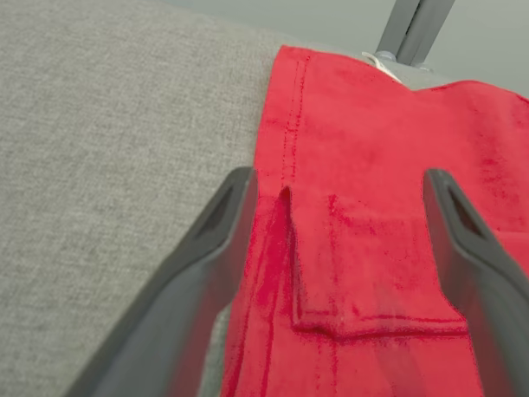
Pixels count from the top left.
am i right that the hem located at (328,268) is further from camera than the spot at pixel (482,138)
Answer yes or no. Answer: No.
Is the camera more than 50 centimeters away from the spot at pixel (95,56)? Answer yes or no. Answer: No.
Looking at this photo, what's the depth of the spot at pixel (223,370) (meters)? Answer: Maybe 0.116 meters.
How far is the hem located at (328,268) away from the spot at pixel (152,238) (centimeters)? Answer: My estimate is 5.7 centimeters.
